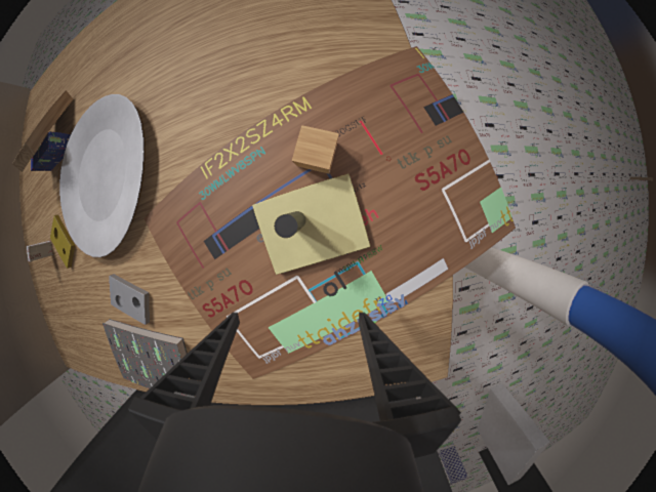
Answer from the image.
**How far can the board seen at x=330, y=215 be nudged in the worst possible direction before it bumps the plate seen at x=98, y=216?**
16.0 cm.

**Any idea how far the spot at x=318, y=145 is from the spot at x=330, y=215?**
7.2 cm.

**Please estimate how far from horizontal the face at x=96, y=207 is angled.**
0 degrees.

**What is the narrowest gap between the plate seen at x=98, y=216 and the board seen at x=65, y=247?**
2.9 cm.

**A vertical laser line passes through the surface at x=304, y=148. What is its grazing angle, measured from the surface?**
90 degrees.

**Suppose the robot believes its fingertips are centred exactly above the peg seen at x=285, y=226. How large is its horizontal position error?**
4.0 cm.

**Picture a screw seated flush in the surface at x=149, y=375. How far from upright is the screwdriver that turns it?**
0 degrees.

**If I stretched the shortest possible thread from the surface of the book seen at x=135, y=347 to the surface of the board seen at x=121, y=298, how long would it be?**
1.6 cm.

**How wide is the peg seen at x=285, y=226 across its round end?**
1.8 cm.

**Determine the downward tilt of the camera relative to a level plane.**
80 degrees.

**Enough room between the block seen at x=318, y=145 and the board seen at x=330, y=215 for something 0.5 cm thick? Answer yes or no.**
Yes.

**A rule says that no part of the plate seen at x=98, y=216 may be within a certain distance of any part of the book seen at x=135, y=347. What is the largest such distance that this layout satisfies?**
11.9 cm.

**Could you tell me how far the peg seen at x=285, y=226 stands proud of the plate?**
6.5 cm.

